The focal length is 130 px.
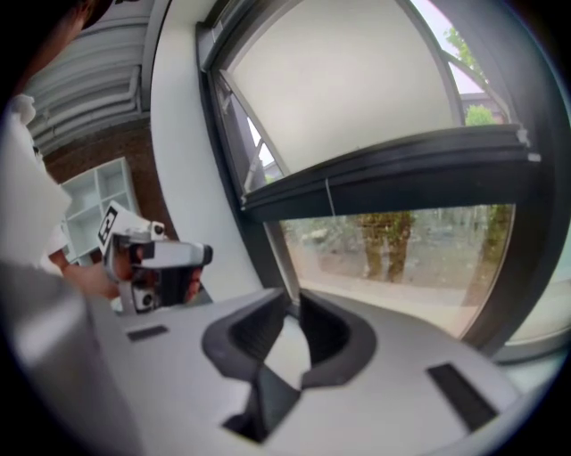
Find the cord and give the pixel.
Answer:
(329, 197)

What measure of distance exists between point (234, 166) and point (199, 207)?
222 mm

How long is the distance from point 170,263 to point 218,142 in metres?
0.589

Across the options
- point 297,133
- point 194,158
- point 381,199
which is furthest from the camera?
point 297,133

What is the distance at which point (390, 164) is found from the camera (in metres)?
0.185

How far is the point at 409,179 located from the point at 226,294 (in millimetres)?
720

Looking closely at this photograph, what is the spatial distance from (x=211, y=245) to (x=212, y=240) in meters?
0.019

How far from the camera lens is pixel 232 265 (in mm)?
571

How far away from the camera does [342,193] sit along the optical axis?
0.878 ft

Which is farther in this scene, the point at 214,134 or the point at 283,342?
the point at 283,342

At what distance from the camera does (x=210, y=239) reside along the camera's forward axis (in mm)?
509

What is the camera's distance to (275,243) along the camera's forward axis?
0.711 meters

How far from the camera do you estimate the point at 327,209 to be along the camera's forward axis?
31.1 cm

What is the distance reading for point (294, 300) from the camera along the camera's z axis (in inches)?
30.95

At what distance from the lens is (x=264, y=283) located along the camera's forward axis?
65.5cm

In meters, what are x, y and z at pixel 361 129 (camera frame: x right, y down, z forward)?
(0.274, -0.350, 0.401)

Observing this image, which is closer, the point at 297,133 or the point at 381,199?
the point at 381,199

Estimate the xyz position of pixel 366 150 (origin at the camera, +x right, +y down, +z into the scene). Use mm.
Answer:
(143, -133, 207)
